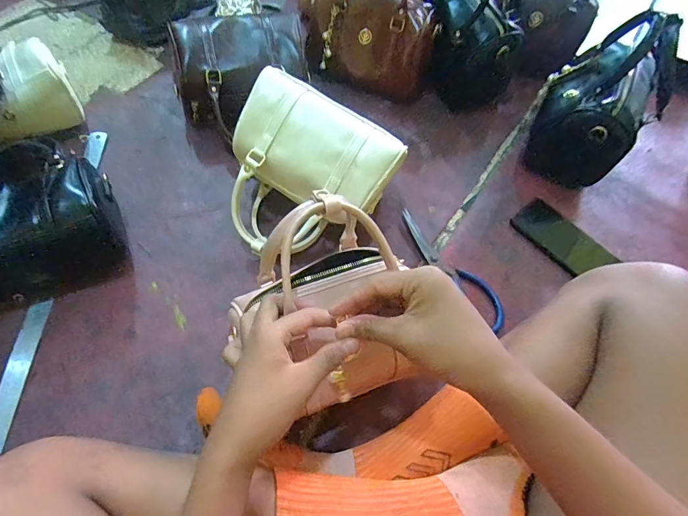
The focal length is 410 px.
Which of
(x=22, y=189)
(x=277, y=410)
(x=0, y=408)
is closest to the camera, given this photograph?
(x=277, y=410)

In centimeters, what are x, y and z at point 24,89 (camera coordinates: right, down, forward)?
(-49.2, -25.9, 59.2)

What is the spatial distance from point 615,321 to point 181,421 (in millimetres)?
496

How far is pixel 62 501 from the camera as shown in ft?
0.932

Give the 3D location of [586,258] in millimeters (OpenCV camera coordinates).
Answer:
(363, 1, 666)

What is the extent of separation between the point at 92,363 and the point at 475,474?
470 millimetres

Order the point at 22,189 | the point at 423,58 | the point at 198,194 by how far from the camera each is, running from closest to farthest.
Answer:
1. the point at 22,189
2. the point at 198,194
3. the point at 423,58

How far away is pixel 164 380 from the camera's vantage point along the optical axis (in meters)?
0.511

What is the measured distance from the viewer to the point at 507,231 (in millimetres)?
703

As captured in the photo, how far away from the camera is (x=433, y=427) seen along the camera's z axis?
1.466ft

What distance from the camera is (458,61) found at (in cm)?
76.1

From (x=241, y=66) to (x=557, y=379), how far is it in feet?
2.059

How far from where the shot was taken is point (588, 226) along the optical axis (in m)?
0.738

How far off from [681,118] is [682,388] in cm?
70.2

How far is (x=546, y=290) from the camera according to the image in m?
0.654

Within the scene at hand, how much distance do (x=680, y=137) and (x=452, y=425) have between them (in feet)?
2.612

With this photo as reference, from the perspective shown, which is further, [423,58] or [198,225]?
[423,58]

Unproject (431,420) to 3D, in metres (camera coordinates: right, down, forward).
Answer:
(0.090, 0.172, 0.450)

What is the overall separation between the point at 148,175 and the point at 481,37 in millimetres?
622

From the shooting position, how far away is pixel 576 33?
83.5cm

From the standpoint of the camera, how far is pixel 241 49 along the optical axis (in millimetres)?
676

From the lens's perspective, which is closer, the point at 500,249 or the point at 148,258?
the point at 148,258
